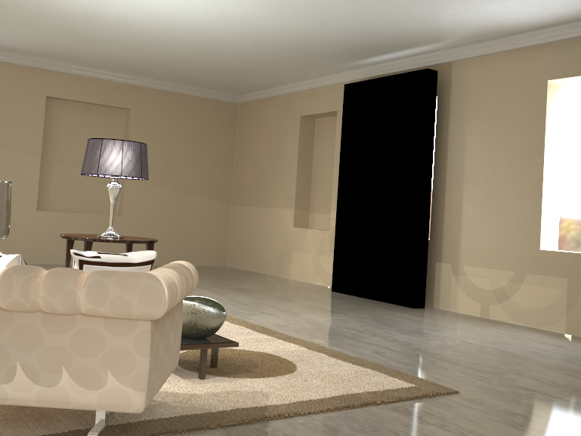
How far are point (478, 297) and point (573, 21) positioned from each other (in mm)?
2341

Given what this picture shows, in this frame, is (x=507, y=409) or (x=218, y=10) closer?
(x=507, y=409)

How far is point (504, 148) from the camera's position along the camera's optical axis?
555 cm

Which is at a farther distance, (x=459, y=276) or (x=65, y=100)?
(x=65, y=100)

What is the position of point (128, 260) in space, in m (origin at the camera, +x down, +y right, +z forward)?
(0.13, -0.50, 2.08)

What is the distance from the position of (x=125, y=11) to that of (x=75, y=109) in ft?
9.18

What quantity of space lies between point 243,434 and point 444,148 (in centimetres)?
432

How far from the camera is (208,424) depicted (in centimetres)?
233

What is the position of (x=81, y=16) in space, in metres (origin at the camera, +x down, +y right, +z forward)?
(-1.77, -1.83, 5.78)

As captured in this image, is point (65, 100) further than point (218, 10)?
Yes

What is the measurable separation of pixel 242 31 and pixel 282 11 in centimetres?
75

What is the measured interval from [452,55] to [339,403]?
416 cm

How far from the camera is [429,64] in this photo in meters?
6.22

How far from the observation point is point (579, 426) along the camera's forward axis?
104 inches

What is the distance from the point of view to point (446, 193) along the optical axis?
19.8 feet

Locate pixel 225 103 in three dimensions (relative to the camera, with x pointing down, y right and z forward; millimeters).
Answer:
(-1557, -887, 9058)

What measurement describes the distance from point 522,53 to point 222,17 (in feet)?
8.22

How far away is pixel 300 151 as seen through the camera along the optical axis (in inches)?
314

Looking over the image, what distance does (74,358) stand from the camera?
6.28 feet

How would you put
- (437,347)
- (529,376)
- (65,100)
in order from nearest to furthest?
(529,376)
(437,347)
(65,100)

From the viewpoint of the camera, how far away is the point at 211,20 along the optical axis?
5631 millimetres

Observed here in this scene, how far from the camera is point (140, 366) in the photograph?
192 cm

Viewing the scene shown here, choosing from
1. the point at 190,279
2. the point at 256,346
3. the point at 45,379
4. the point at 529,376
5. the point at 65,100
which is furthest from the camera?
the point at 65,100
